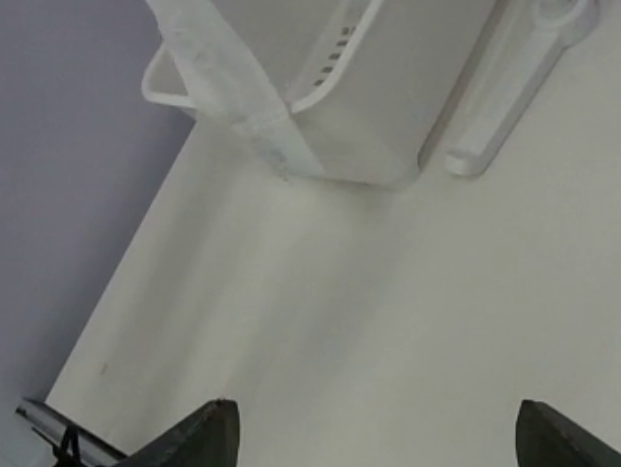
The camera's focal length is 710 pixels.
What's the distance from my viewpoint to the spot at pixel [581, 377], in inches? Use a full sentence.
Relative to the camera, the spot at pixel [581, 377] sits at a depth of 19.5in.
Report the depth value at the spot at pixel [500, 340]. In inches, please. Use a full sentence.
The depth of the spot at pixel [500, 340] is 21.7in.
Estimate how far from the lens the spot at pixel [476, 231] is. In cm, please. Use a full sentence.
The camera is separated from the spot at pixel [476, 231] by 61.9cm.
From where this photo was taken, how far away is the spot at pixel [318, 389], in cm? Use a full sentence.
From the lens, the spot at pixel [318, 389] is about 64.0cm away.
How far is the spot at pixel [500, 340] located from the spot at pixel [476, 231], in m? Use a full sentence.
Measured point to point, the spot at pixel [500, 340] and the spot at pixel [476, 231] are 0.110m apart.
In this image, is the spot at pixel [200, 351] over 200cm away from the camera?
No.
